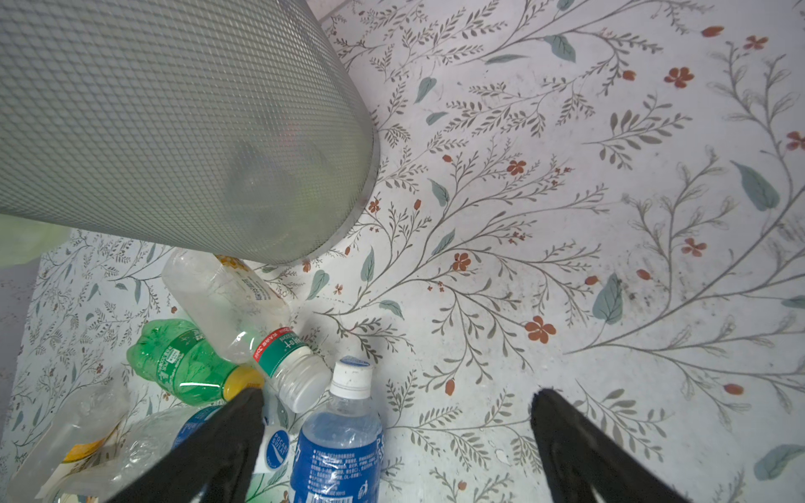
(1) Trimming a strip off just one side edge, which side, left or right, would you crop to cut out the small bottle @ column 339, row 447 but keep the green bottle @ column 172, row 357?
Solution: right
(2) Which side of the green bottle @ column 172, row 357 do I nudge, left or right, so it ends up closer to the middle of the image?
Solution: left
